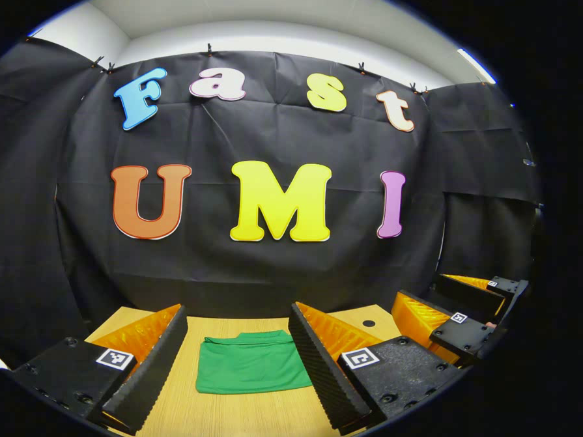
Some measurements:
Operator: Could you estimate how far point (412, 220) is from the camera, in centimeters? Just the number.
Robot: 80.7
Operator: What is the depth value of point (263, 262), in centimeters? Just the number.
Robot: 66.7
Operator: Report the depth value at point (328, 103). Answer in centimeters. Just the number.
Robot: 75.1
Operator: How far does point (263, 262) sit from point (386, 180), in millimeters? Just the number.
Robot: 587
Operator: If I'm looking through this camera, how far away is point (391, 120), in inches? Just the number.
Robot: 30.7
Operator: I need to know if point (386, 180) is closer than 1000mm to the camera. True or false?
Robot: True
